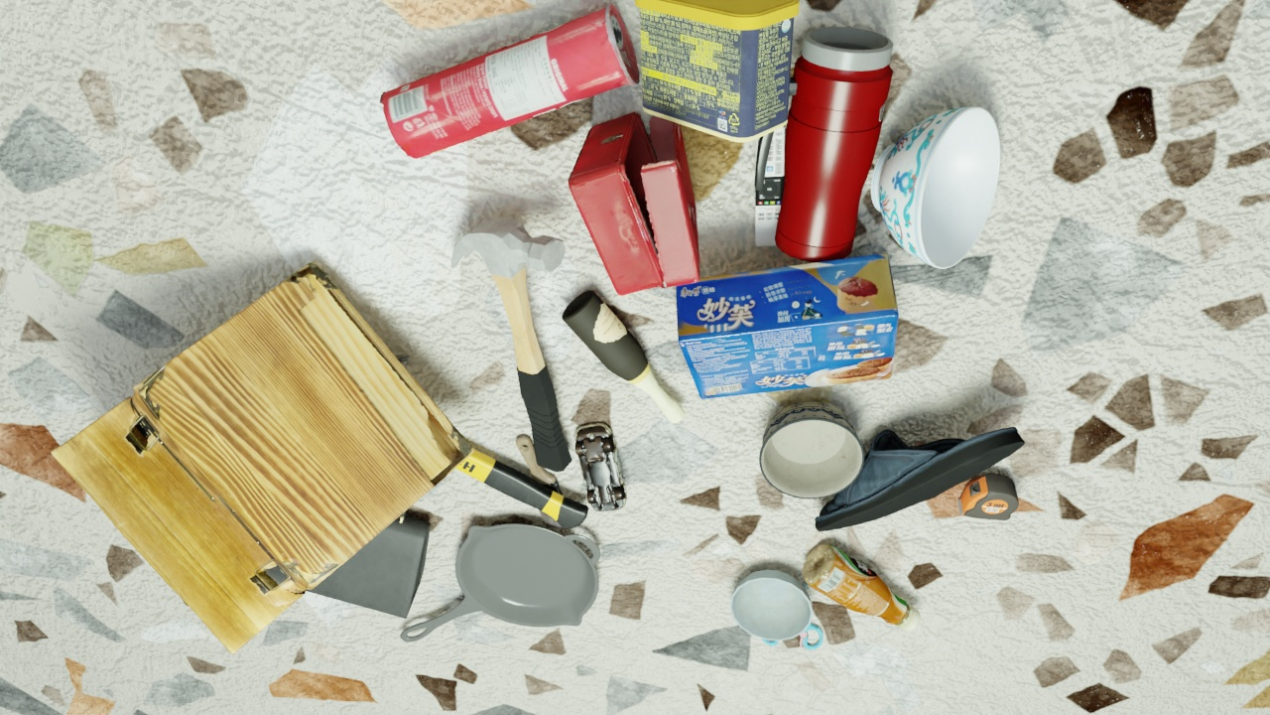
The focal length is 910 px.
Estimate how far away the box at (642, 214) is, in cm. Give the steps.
Opposite edges: (632, 113), (632, 293)
Real span: about 16.7 cm
Span in the image = 293 - 113 = 180 px
Depth = focal length * real span / span in the image = 910 * 16.7 / 180 = 84.4 cm
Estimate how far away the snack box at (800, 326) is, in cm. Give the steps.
Opposite edges: (678, 343), (897, 314)
Real span: about 22.2 cm
Span in the image = sqrt((897 - 678)^2 + (343 - 314)^2) = 221 px
Depth = focal length * real span / span in the image = 910 * 22.2 / 221 = 91.4 cm
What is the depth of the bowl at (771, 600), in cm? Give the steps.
Opposite edges: (731, 605), (810, 605)
Real span: about 10.4 cm
Span in the image = 810 - 731 = 79 px
Depth = focal length * real span / span in the image = 910 * 10.4 / 79 = 119.8 cm
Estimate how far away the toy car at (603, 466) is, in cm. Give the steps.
Opposite edges: (590, 422), (610, 510)
Real span: about 10.9 cm
Span in the image = sqrt((610 - 590)^2 + (510 - 422)^2) = 90 px
Depth = focal length * real span / span in the image = 910 * 10.9 / 90 = 110.2 cm
